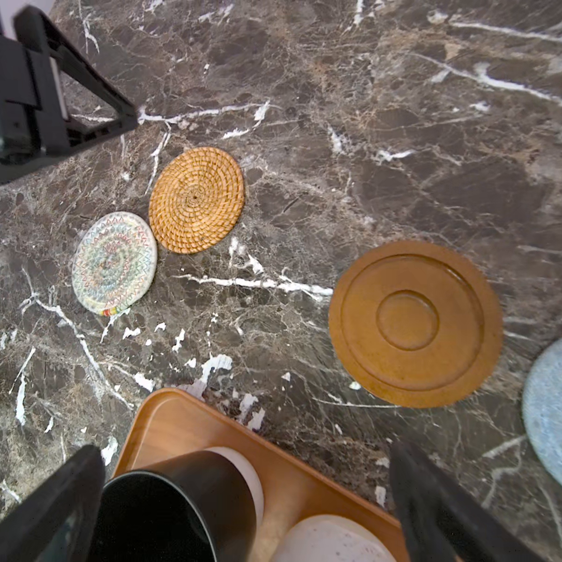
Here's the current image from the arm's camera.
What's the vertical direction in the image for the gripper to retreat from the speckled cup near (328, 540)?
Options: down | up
up
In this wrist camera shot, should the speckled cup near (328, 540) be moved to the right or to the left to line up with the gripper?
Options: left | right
left
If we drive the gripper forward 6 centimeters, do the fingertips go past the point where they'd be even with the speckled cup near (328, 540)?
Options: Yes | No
Yes
